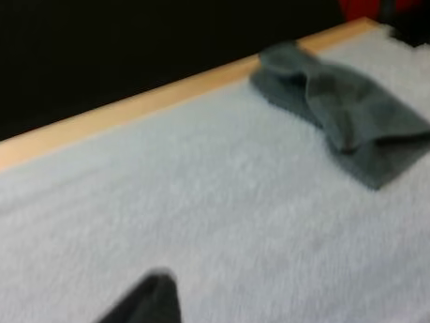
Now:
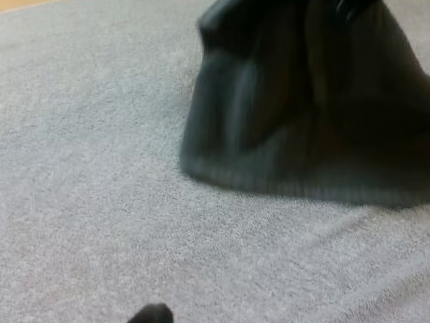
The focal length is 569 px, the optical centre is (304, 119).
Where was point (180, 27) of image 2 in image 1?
[241, 133]
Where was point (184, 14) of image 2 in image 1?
[243, 120]
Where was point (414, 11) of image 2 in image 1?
out of view
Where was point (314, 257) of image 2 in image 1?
out of view
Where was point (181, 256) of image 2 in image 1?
out of view
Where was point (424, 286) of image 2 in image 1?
out of view
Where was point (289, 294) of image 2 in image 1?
out of view
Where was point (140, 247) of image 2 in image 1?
out of view
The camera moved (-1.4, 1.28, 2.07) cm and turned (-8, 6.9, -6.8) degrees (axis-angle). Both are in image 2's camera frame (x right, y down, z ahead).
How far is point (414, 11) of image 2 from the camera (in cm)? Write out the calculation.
Match in image 1: out of view, so can't triangulate
Depth ≈ 76.7 cm
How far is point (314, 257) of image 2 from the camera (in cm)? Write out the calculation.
Match in image 1: out of view, so can't triangulate
Depth ≈ 48.2 cm
